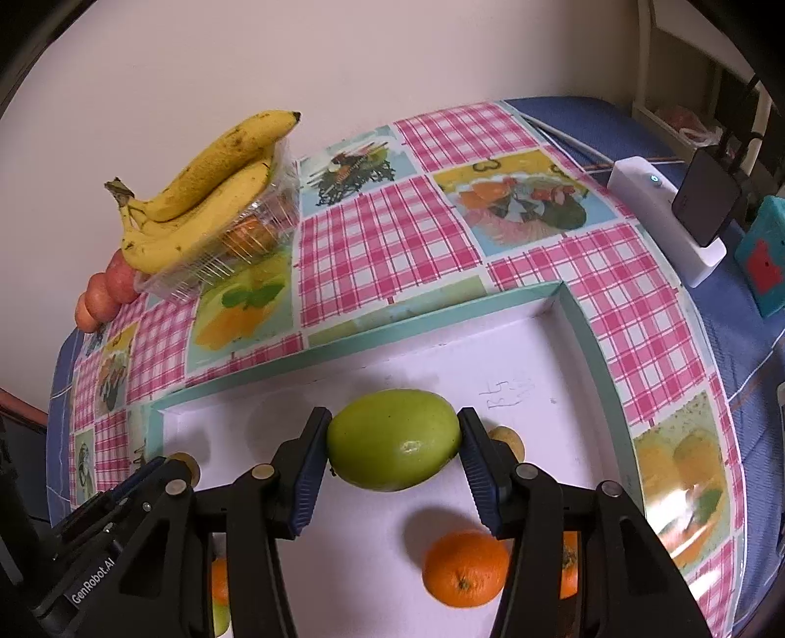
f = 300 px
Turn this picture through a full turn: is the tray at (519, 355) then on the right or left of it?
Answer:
right
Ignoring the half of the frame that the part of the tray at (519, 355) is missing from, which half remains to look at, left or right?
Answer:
right
